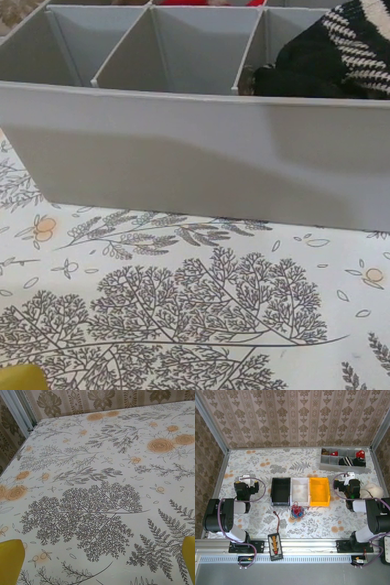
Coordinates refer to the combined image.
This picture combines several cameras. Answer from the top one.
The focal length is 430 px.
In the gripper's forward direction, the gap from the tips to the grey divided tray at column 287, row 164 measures 4.4 inches.
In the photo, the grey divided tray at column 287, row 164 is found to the right of the gripper.
